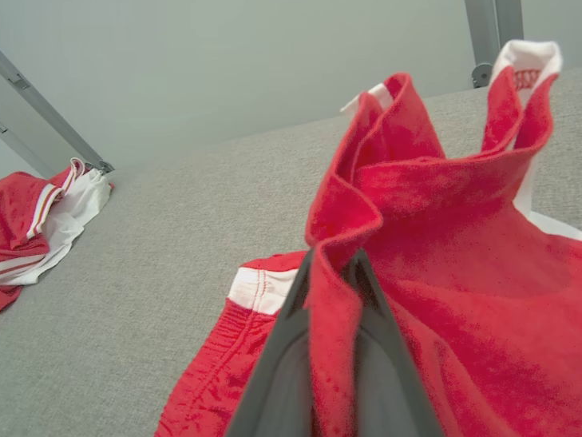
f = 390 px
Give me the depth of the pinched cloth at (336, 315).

About 75 millimeters

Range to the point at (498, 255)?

About 143 millimeters

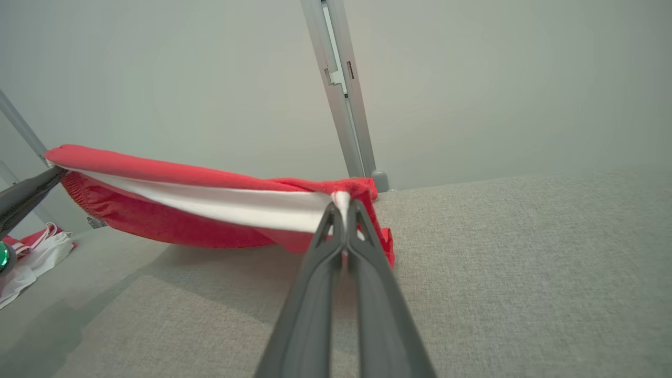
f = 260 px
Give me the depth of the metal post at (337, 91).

About 573 millimeters

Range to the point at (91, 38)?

About 591 millimeters

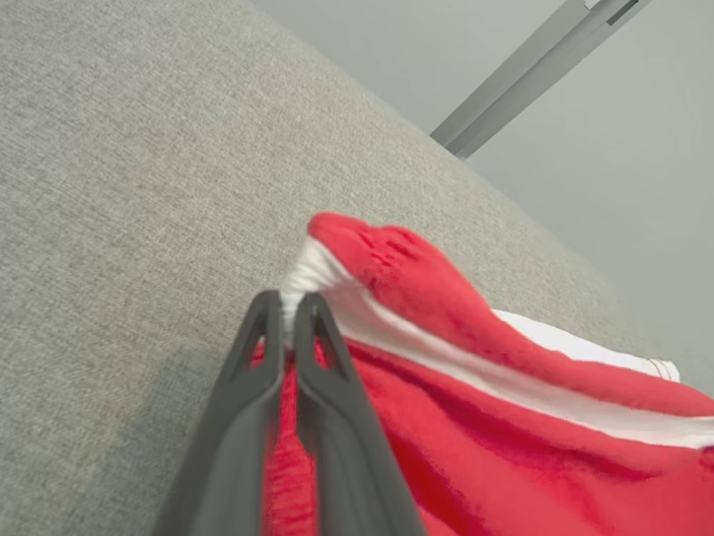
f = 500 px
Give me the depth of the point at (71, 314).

About 121 millimeters

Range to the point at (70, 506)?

About 100 millimeters

